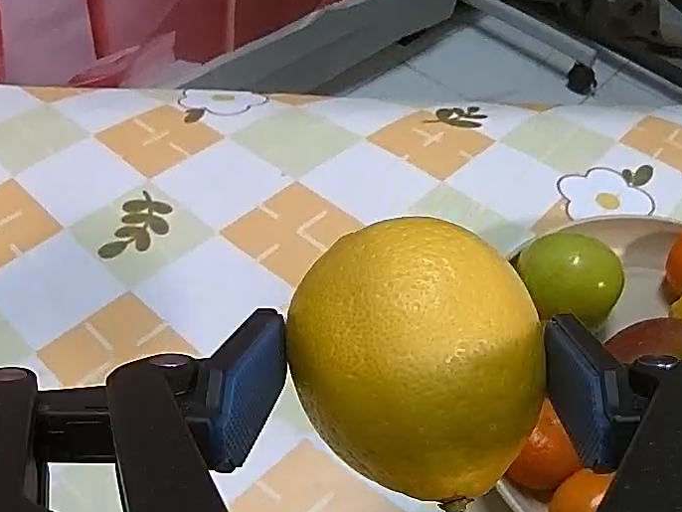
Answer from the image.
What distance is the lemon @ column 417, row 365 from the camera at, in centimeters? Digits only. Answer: 12.9
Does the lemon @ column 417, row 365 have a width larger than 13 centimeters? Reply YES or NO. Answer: NO
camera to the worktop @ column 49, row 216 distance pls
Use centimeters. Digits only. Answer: 35.5
